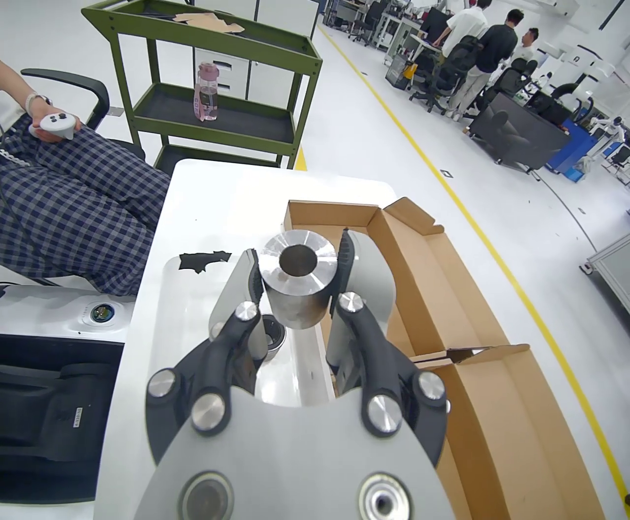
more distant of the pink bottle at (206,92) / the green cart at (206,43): pink bottle
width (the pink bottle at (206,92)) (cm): 9
